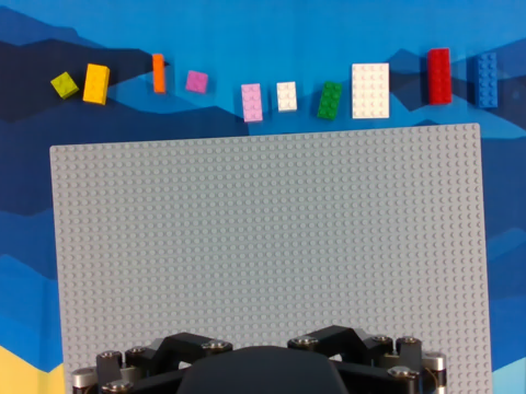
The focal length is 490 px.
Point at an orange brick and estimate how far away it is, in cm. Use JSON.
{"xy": [159, 74], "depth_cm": 43.5}
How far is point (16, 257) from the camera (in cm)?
44.5
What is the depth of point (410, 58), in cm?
44.8
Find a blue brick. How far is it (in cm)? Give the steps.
Location: (486, 91)
Endpoints: (485, 54), (487, 107)
Apparent span = √((487 - 485)² + (107 - 54)²) = 53 px
True span ≈ 4.8 cm
Distance = focal length · true span / apparent span = 490 · 4.8 / 53 = 44.4 cm
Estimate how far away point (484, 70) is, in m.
0.444
